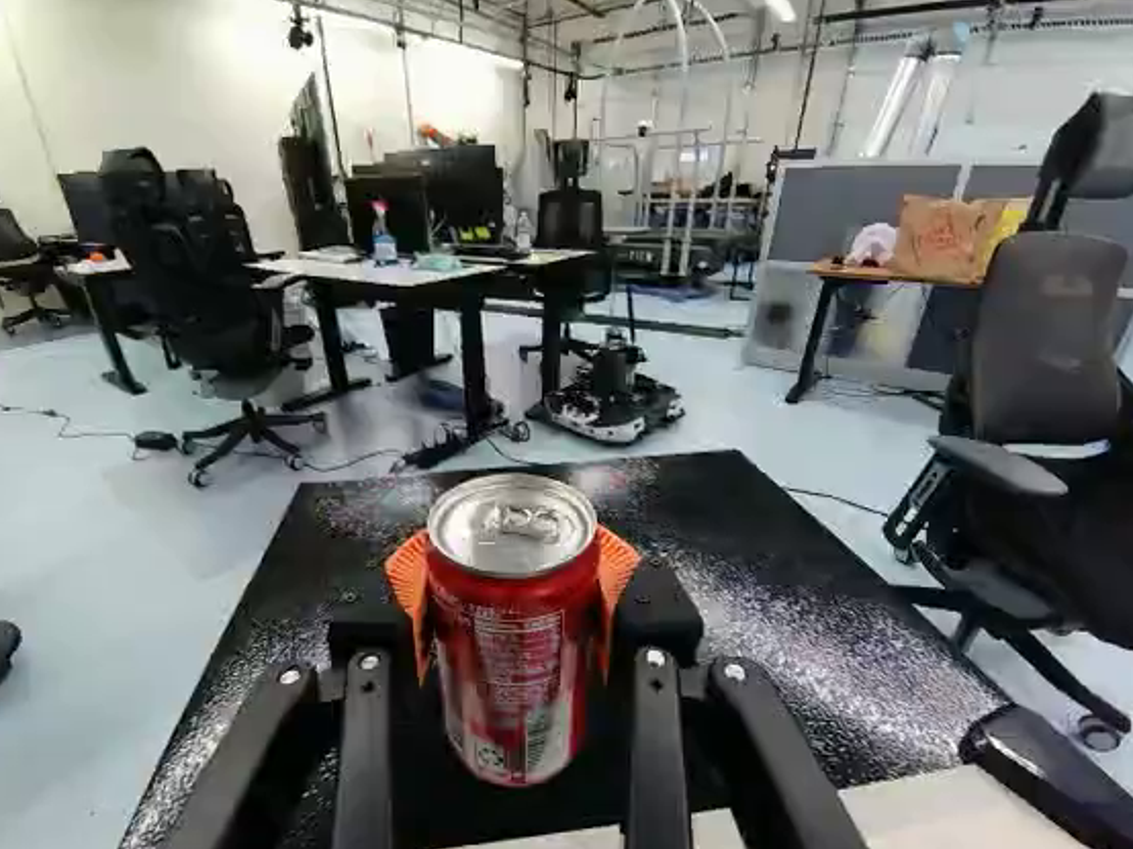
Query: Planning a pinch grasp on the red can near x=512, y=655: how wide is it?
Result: 0.050 m
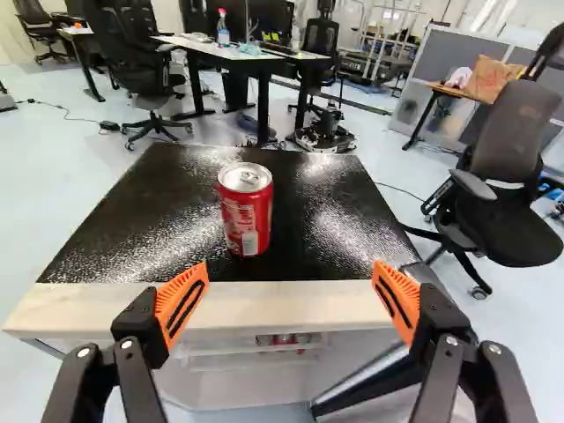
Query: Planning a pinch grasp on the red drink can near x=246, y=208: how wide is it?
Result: 0.056 m
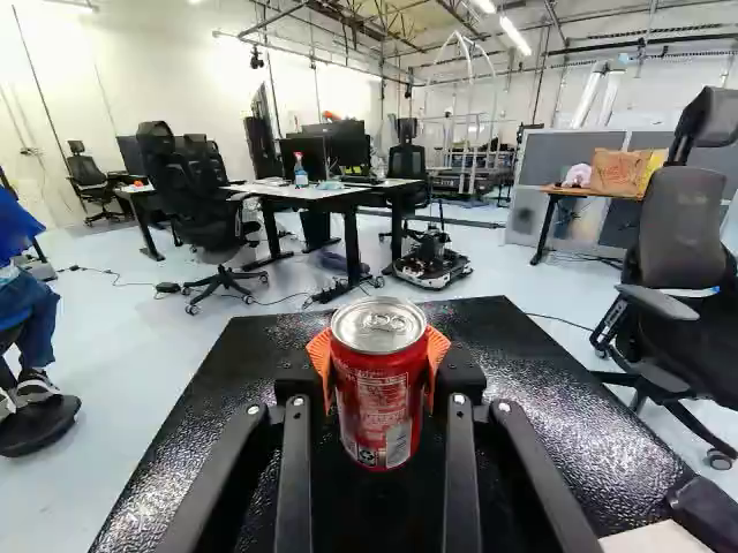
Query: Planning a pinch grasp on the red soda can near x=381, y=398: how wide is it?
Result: 0.050 m
